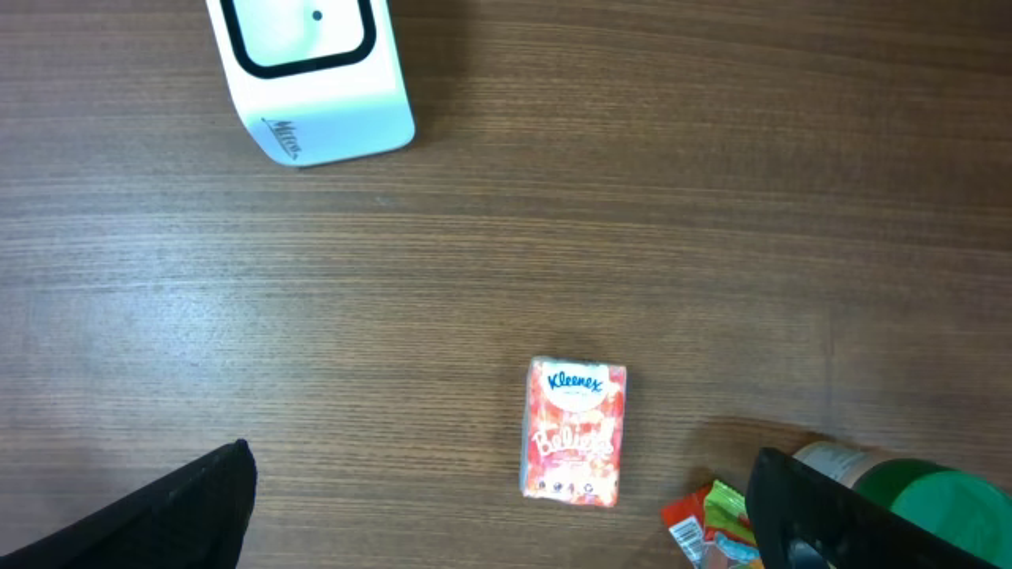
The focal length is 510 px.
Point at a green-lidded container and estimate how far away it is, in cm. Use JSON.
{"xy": [916, 493], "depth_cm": 21.6}
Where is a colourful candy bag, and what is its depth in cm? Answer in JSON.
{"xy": [713, 522], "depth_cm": 28.3}
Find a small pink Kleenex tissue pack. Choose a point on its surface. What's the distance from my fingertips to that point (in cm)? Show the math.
Where the fingertips would meet: at (499, 471), depth: about 9.5 cm
Small pink Kleenex tissue pack: at (576, 430), depth: about 26.9 cm
Forward = object depth - fingertip depth = 26.9 - 9.5 = 17.4 cm
Right of the fingertips: about 4.0 cm
Down from the fingertips: about 4.2 cm
Straight-line distance = sqrt(forward^2 + right^2 + down^2) = sqrt(17.4^2 + 4.0^2 + 4.2^2) = 18.3 cm
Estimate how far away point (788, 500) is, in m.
0.081
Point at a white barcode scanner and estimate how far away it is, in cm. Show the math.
Position in the image: (310, 71)
Edges: (230, 91), (397, 53)
Size in pixels = sqrt((397 - 230)^2 + (91 - 53)^2) = 171 px
True size: about 8.8 cm
Depth = focal length * true size / size in pixels = 510 * 8.8 / 171 = 26.2 cm
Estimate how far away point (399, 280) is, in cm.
31.1
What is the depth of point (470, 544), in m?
0.290
